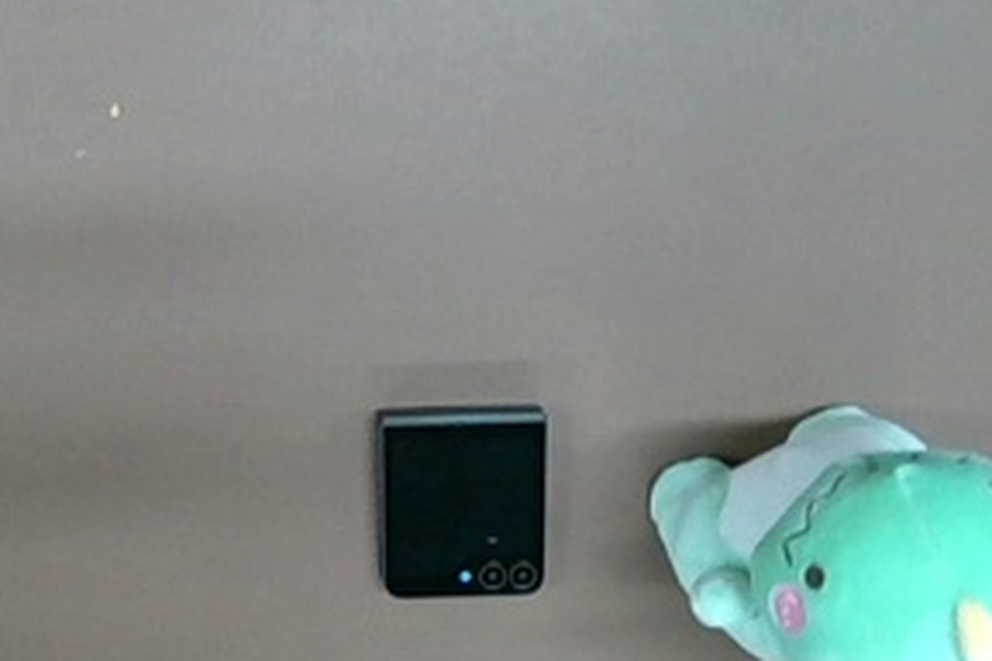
**With respect to the picture, does the black phone @ (459, 466) head down or up to reach the plush toy @ (880, 566)?**
down

**As the image shows it, is the plush toy @ (880, 566) left or right of the black phone @ (459, 466)?**
right

**Based on the photo, is the black phone @ (459, 466) too wide to grip with fingers that open to 1.2 in? (Y/N)**
Y.

